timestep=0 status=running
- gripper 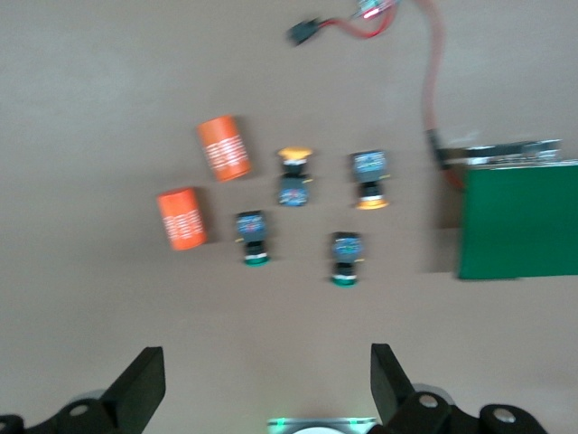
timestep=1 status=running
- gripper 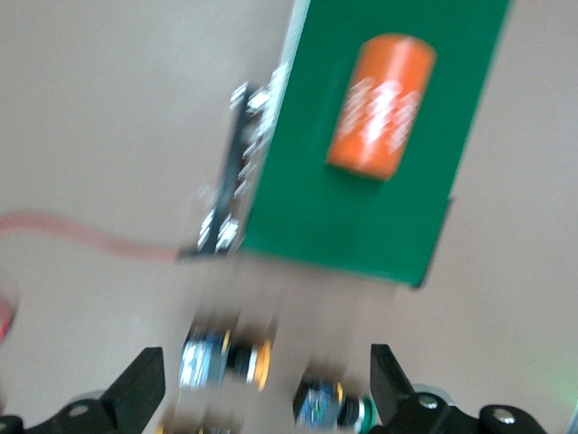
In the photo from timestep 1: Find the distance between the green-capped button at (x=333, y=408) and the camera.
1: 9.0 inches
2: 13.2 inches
2
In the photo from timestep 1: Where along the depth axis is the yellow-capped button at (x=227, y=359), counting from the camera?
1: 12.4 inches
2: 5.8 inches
1
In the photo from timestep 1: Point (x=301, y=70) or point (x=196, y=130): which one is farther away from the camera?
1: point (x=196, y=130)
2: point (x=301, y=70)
1
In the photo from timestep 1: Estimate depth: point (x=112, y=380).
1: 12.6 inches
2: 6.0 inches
1
